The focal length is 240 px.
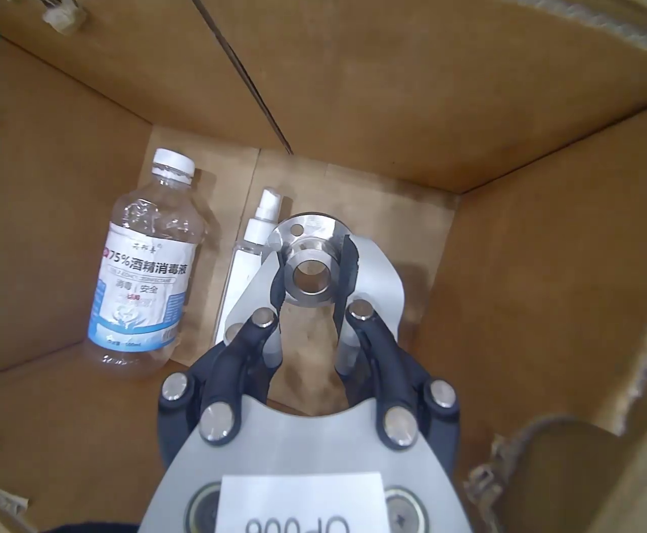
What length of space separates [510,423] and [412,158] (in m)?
0.138

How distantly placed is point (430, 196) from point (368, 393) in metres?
0.169

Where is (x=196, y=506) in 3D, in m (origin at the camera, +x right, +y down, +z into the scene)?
(-0.023, 0.049, 0.045)

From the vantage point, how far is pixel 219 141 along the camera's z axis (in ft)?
0.719

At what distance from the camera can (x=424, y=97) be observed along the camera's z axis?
0.293 ft

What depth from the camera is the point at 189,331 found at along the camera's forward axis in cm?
23.6

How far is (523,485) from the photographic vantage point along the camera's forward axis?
0.062 m

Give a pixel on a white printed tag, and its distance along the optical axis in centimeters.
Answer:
[300, 499], 4.5 centimeters

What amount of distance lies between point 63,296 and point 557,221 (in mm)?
327

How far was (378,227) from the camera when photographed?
199 mm

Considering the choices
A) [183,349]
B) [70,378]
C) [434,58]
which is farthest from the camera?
[183,349]

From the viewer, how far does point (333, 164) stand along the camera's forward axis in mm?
203

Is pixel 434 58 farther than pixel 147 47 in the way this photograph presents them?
No

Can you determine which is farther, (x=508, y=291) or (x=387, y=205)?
(x=387, y=205)

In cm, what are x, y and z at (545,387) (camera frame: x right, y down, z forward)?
(7.3, 4.0, 6.8)

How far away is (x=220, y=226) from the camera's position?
0.738 feet

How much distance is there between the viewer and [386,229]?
198mm

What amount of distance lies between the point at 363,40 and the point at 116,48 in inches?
4.75
